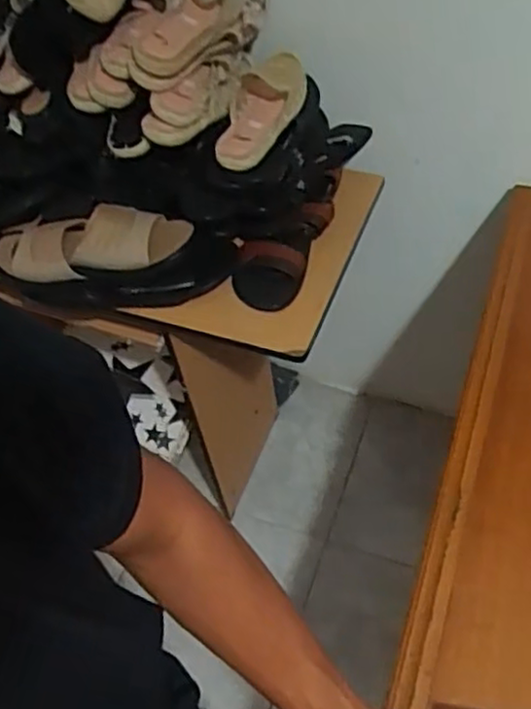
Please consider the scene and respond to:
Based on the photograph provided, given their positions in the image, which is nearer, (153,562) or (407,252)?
(153,562)

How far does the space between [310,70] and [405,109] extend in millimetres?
155

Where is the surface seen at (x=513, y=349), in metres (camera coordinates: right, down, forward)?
(0.325, -0.006, 0.905)

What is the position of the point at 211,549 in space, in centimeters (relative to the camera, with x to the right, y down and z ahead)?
(-3.4, 12.4, 44.5)

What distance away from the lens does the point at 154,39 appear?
0.839 m

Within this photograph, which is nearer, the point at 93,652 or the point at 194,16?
the point at 93,652

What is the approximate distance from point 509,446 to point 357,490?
0.758m

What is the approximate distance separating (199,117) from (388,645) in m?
1.085

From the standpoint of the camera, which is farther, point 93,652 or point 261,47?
point 261,47

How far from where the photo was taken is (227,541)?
454 mm

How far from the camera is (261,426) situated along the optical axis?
5.203 feet

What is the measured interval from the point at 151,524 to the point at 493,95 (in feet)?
2.764

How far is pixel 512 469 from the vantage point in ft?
2.695

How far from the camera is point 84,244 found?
95.8 centimetres

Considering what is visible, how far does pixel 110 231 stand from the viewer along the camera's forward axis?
38.20 inches

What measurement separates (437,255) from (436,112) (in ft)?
1.043

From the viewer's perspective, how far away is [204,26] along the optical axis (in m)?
0.882

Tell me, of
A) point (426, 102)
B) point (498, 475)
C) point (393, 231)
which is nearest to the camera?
point (498, 475)

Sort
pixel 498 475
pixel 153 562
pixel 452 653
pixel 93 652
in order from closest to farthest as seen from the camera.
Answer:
pixel 93 652
pixel 153 562
pixel 452 653
pixel 498 475

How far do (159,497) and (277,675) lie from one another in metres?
0.158

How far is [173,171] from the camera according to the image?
100.2cm

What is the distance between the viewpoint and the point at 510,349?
906 mm

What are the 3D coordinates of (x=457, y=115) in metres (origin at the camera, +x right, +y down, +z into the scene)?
(0.294, -0.365, 1.061)
